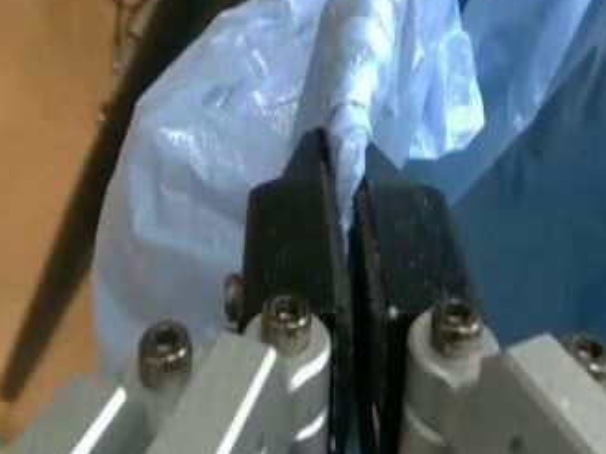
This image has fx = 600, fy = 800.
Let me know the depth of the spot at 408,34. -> In this image, the depth of the spot at 408,34 is roughly 5.5 inches.
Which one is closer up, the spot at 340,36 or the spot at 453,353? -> In the depth comparison of the spot at 340,36 and the spot at 453,353, the closer one is the spot at 453,353.
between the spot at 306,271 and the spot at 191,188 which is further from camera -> Of the spot at 306,271 and the spot at 191,188, the one farther from the camera is the spot at 191,188.
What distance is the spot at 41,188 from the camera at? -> From where the picture was taken, the spot at 41,188 is about 35.6 inches away.
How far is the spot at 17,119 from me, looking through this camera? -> Looking through the camera, the spot at 17,119 is about 36.5 inches away.
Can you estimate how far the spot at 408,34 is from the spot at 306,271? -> The direct distance between the spot at 306,271 and the spot at 408,34 works out to 2.5 inches.
